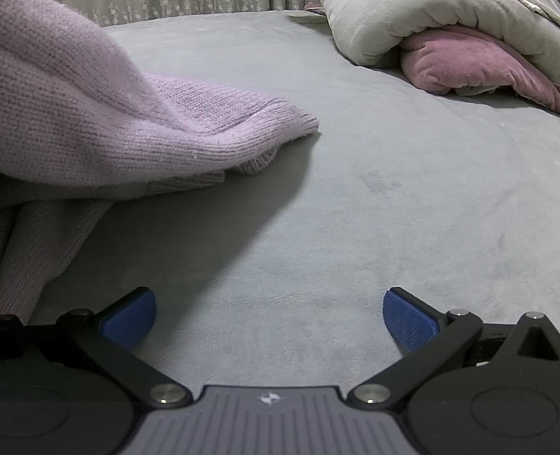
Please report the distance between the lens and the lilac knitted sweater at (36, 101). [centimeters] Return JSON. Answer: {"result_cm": 7.8}
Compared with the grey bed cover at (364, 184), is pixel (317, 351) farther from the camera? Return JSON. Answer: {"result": false}
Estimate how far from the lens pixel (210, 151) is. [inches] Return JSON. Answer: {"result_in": 6.0}
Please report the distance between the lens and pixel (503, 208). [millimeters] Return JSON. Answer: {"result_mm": 182}
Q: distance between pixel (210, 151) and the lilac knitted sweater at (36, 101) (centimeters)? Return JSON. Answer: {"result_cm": 8.4}
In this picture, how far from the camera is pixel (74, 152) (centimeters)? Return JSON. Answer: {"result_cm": 9.6}
